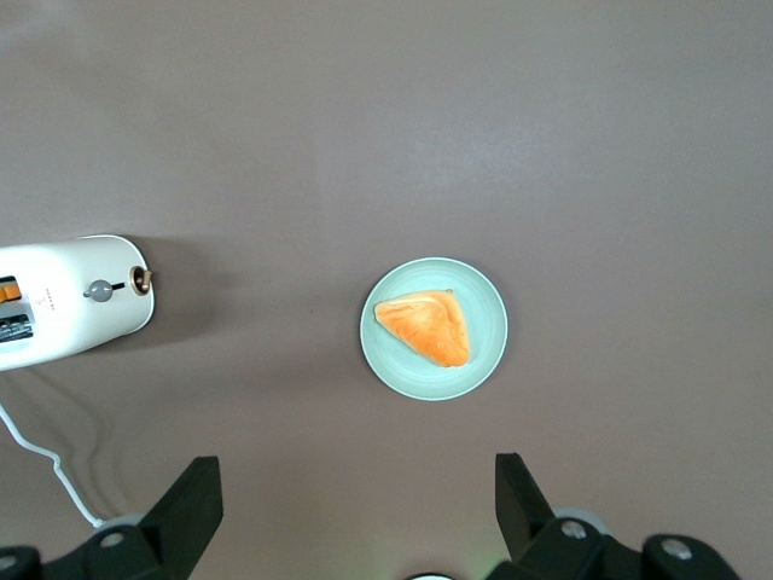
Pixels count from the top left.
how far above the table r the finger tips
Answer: Around 19.5 inches.
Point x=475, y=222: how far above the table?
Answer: Around 0.0 inches.
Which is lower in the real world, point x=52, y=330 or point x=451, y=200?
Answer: Point x=451, y=200.
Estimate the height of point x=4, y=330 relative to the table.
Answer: Around 6.1 inches.
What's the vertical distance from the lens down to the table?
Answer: Around 25.1 inches.
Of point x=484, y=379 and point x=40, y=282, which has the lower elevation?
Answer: Point x=484, y=379.
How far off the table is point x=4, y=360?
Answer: Around 6.3 inches.
